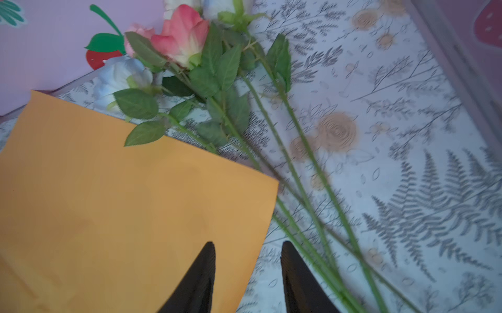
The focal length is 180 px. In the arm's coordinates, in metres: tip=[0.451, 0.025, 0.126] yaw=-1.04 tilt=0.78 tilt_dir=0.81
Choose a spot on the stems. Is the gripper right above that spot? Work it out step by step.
Stems: at (298, 176)
Spot straight below the gripper: (272, 228)
Gap right in the image ~ 0.033 m
Gap up in the image ~ 0.052 m
Image right, in the arm's axes = (cos(yaw), sin(yaw)) = (cos(-1.04), sin(-1.04)) = (0.506, -0.862)
Image up, in the arm's axes = (-sin(yaw), cos(yaw)) = (0.862, 0.506)
Move = gap right * image right + gap up * image up = 0.033 * (0.506, -0.862) + 0.052 * (0.862, 0.506) = (0.062, -0.002) m
Target = tip + move = (0.451, 0.025) + (0.062, -0.002) = (0.513, 0.023) m
Distance to move = sqrt(0.062**2 + (-0.002)**2) = 0.062 m
Lined up (within 0.02 m)? 0.062 >= 0.02, so no
